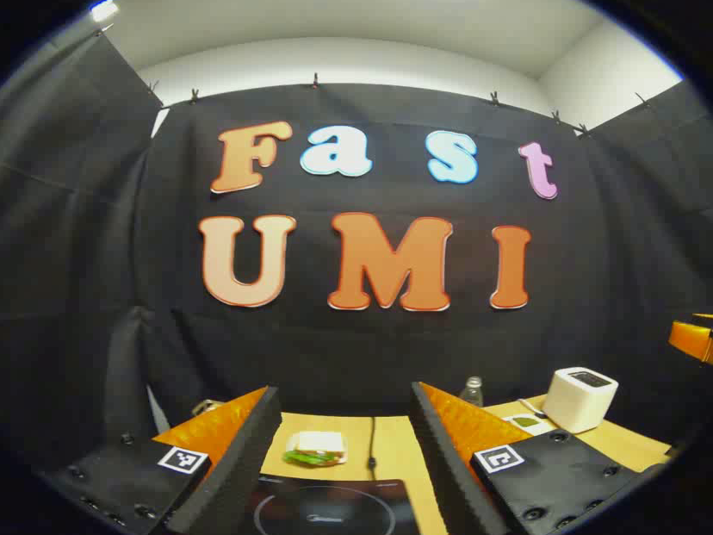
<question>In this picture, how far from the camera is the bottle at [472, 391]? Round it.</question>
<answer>0.52m.</answer>
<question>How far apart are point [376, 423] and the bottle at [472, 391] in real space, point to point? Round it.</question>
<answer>My estimate is 0.31m.</answer>
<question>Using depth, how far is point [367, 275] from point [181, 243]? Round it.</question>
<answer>My estimate is 0.61m.</answer>
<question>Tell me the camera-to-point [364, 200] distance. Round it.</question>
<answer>0.80m from the camera.</answer>
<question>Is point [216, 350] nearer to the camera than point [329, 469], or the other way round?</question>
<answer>Point [329, 469], by the look of it.</answer>
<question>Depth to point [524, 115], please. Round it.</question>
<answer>It's roughly 0.83m from the lens.</answer>
